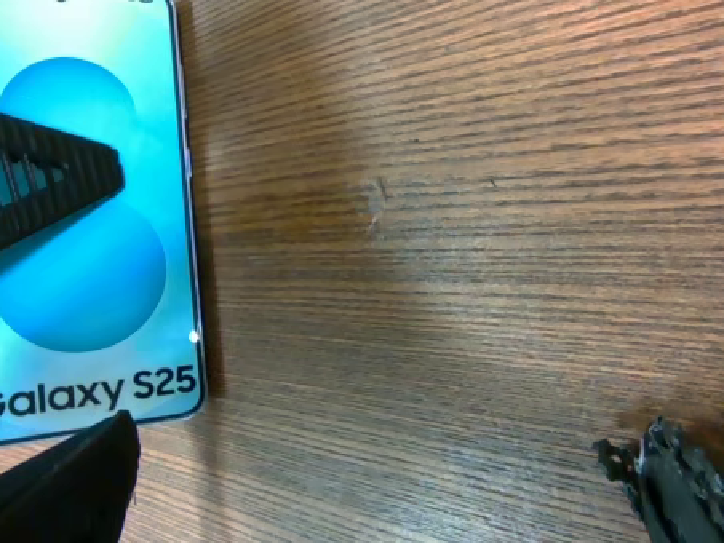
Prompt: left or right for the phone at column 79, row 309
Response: left

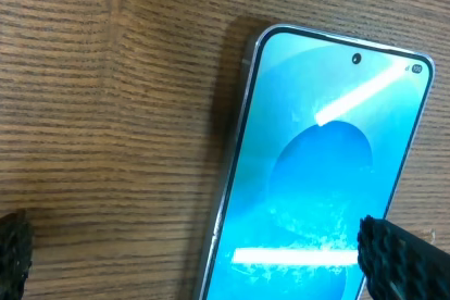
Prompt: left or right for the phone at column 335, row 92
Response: right

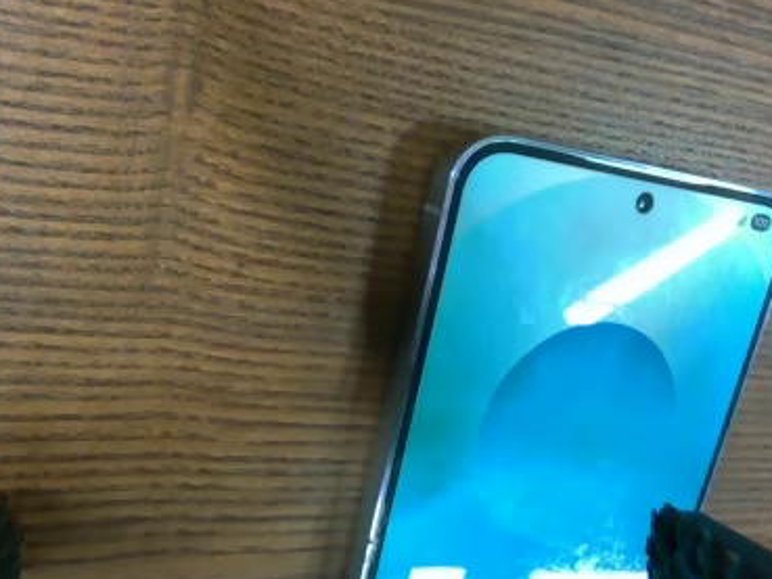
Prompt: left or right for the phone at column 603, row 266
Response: right

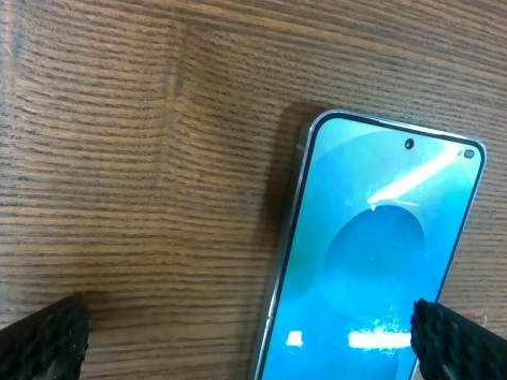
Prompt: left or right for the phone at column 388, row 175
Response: right

